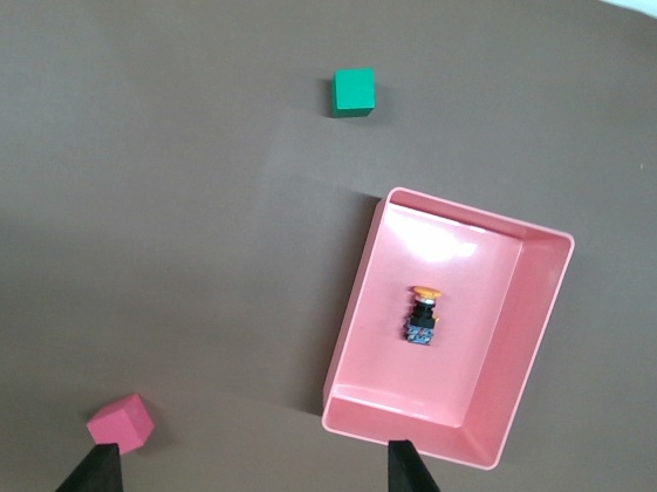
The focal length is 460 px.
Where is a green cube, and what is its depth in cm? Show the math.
Position in the image: (354, 84)
Endpoints: (333, 93), (374, 91)
Size in pixels = √((374 - 333)² + (93 - 91)²) = 41 px
True size ≈ 5.2 cm
Distance from the camera = focal length × true size / size in pixels = 460 × 5.2 / 41 = 58.3 cm
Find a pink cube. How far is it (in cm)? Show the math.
Position in the image: (122, 422)
Endpoints: (95, 440), (148, 413)
Size in pixels = √((148 - 95)² + (440 - 413)²) = 59 px
True size ≈ 8.1 cm
Distance from the camera = focal length × true size / size in pixels = 460 × 8.1 / 59 = 63.2 cm
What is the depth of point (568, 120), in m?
0.627
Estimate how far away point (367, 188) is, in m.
0.643
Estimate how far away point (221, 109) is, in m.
0.628
